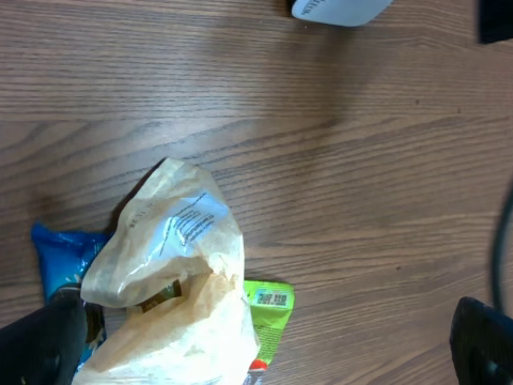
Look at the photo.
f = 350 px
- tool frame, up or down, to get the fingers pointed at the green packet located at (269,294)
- The gripper should go down.
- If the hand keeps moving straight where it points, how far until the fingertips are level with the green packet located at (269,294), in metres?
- 0.186 metres along the approach axis.
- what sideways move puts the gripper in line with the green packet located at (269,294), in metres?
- 0.007 metres to the right, more or less.
